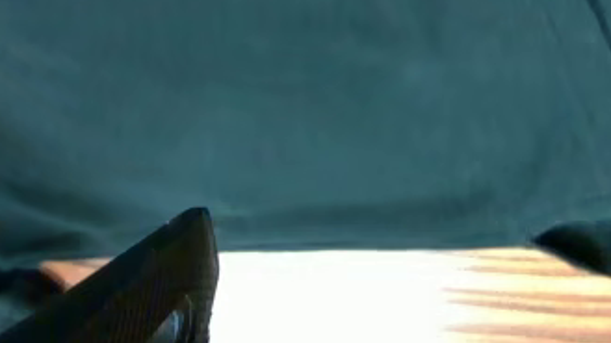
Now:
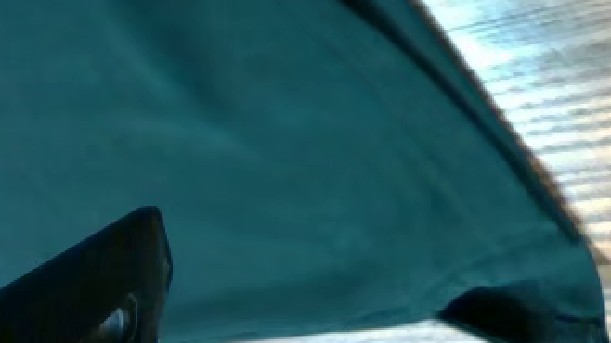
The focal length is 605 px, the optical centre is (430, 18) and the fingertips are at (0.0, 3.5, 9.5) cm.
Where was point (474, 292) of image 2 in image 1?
[563, 226]
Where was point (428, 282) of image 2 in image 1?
[537, 211]
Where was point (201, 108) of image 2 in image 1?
[418, 44]
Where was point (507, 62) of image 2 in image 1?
out of view
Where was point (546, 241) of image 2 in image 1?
out of view
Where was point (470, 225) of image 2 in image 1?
[593, 169]
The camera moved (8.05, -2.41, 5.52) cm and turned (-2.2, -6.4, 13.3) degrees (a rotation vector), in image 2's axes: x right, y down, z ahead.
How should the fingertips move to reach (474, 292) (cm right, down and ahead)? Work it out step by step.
In image 1: (563, 226)
Lens distortion: small
With the camera's turn undone = (563, 226) rotated by (2.2, 6.4, -13.3) degrees = (677, 163)
Shift in x = 677 − 474 = 203 px
Pixels from centre = 677 − 430 = 247 px
Depth = (focal length × move right − pixels from centre × move ahead) / shift = (605 × 8.05 − 247 × 5.52) / 203 = (4870.25 − 1363.44) / 203 = 3506.81 / 203 = 17.3 cm
Right of the camera = (x − centre x) × depth / focal length = (474 − 430) × 17.3 / 605 = 1.3 cm
Down from the camera = (y − centre y) × depth / focal length = (292 − 18) × 17.3 / 605 = 7.8 cm
From the fingertips = (right, down, depth) − fingertips = (1.3, 7.8, 17.3) − (0.0, 3.5, 9.5) = (1.3, 4.3, 7.8) cm
Between the fingers? no
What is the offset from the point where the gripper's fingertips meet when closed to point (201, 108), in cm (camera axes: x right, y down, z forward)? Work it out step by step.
In image 1: (418, 44)
Lens distortion: small
With the camera's turn undone = (418, 44) rotated by (2.2, 6.4, -13.3) degrees = (489, 15)
Shift in x = 489 − 201 = 288 px
Pixels from centre = 489 − 430 = 59 px
Depth = (focal length × move right − pixels from centre × move ahead) / shift = (605 × 8.05 − 59 × 5.52) / 288 = (4870.25 − 325.68) / 288 = 4544.57 / 288 = 15.8 cm
Right of the camera = (x − centre x) × depth / focal length = (201 − 430) × 15.8 / 605 = -6.0 cm
Down from the camera = (y − centre y) × depth / focal length = (108 − 18) × 15.8 / 605 = 2.4 cm
From the fingertips = (right, down, depth) − fingertips = (-6.0, 2.4, 15.8) − (0.0, 3.5, 9.5) = (-6.0, -1.1, 6.3) cm
Between the fingers? no
